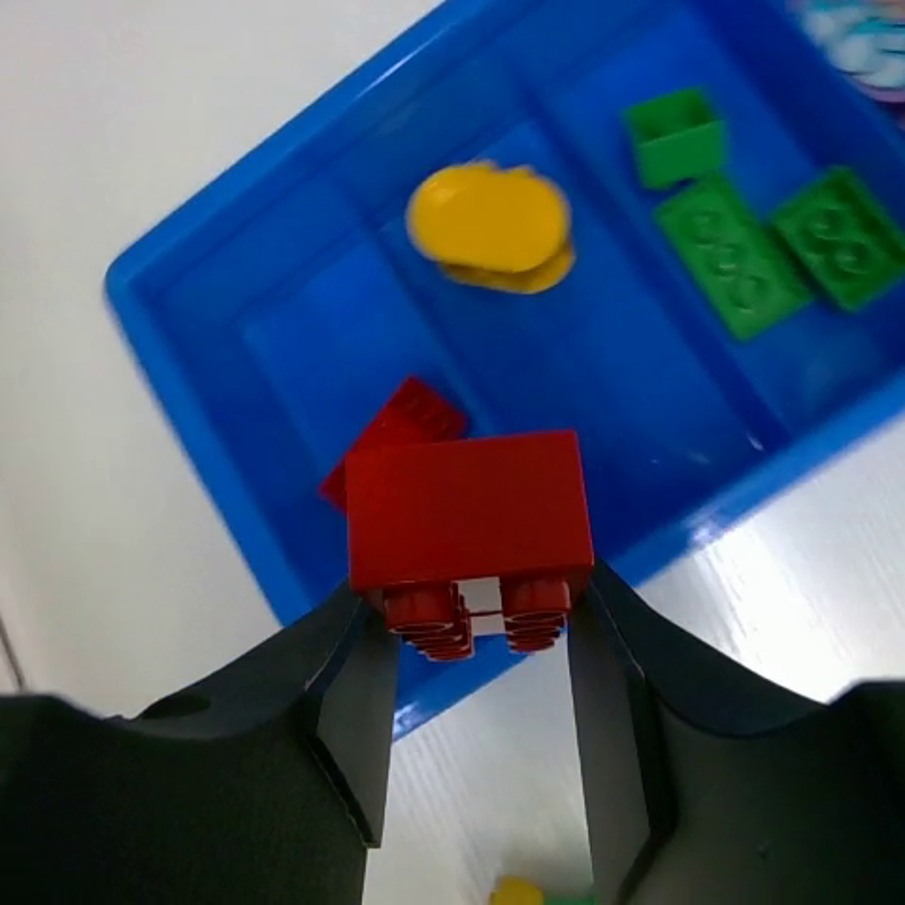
Which object is larger in real-world size, the yellow lego at 493,225 or the green brick at 677,132? Answer: The yellow lego
In the photo, does the green lego at 836,227 lie right or left of the blue tray at 279,302? Answer: Right
In the wrist camera image, does the blue tray at 279,302 need to be moved right or left to be at the green brick at 677,132? Answer: Right
